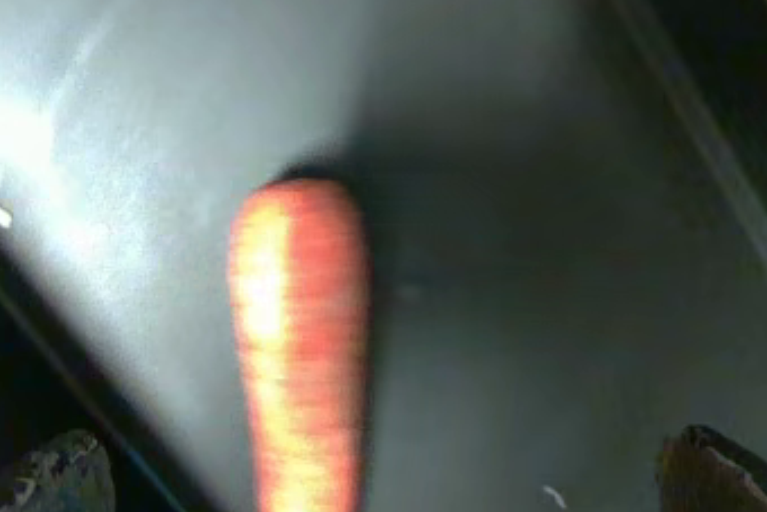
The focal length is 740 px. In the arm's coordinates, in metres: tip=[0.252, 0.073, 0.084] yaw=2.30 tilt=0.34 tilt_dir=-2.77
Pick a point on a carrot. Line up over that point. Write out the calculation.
Carrot: at (296, 391)
Spot straight below the gripper: (336, 316)
Error right in the picture ≈ -0.009 m
Error up in the picture ≈ -0.017 m
Picture right, in the arm's axes = (cos(yaw), sin(yaw)) = (cos(2.30), sin(2.30)) = (-0.666, 0.746)
Picture up, in the arm's axes = (-sin(yaw), cos(yaw)) = (-0.746, -0.666)
Move = error right * picture right + error up * picture up = -0.009 * (-0.666, 0.746) + (-0.017) * (-0.746, -0.666) = (0.019, 0.005) m
Target = tip + move = (0.252, 0.073) + (0.019, 0.005) = (0.271, 0.078) m
Distance to move = sqrt(0.019^2 + 0.005^2) = 0.01965 m
Lined up before moving (within 0.02 m)? 0.01965 < 0.02, so yes
